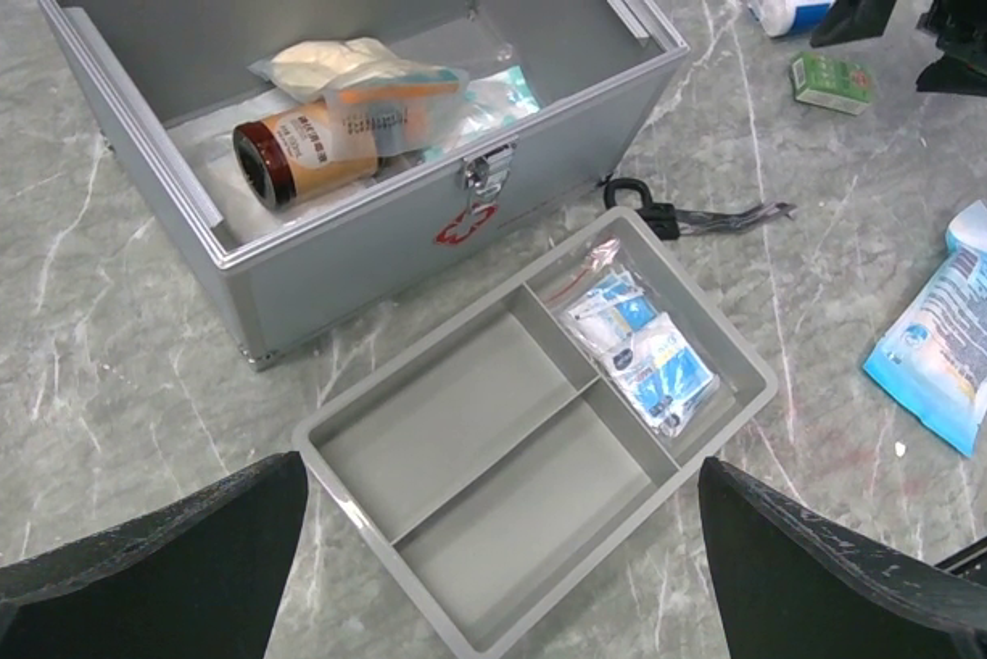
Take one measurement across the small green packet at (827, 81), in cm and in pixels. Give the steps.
Real size: about 6.6 cm
Edges: (791, 73), (873, 93)
Apparent size = sqrt((873 - 791)^2 + (93 - 73)^2) = 84 px
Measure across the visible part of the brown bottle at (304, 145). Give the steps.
Real size: about 4.3 cm
Edges: (292, 109), (320, 193)
Apparent size = sqrt((320 - 292)^2 + (193 - 109)^2) = 89 px
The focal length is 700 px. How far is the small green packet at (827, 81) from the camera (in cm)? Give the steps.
Distance from the camera = focal length * real size / apparent size = 700 * 6.6 / 84 = 55.0 cm
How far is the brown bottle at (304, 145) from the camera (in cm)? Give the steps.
Distance from the camera = focal length * real size / apparent size = 700 * 4.3 / 89 = 33.8 cm
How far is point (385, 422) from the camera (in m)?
0.37
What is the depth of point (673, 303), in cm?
41.6
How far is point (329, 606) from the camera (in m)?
0.34
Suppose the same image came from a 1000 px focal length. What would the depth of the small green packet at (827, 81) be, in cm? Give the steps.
Distance from the camera = focal length * real size / apparent size = 1000 * 6.6 / 84 = 78.6 cm
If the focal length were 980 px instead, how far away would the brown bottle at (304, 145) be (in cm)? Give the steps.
Distance from the camera = focal length * real size / apparent size = 980 * 4.3 / 89 = 47.3 cm
